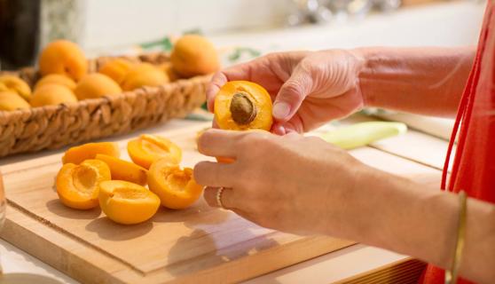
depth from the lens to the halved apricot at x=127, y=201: 40 in.
